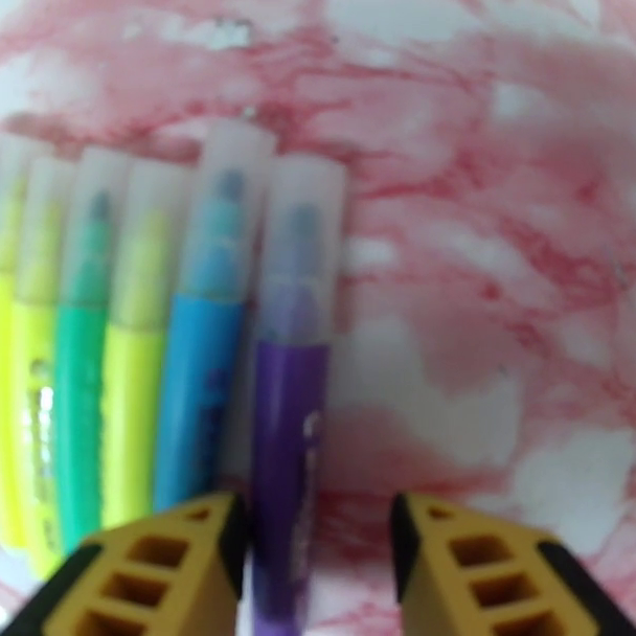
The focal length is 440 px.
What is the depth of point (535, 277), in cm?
9.0
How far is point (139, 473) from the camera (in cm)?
9.2
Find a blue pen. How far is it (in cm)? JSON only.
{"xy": [202, 387], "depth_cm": 8.8}
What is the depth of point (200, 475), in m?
0.091
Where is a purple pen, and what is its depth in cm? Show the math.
Pixel: (289, 417)
Endpoints: (253, 392), (325, 399)
Span in the image = √((325 - 253)² + (399 - 392)²) = 72 px
Actual span ≈ 1.5 cm
Depth = focal length · actual span / span in the image = 440 · 1.5 / 72 = 9.2 cm
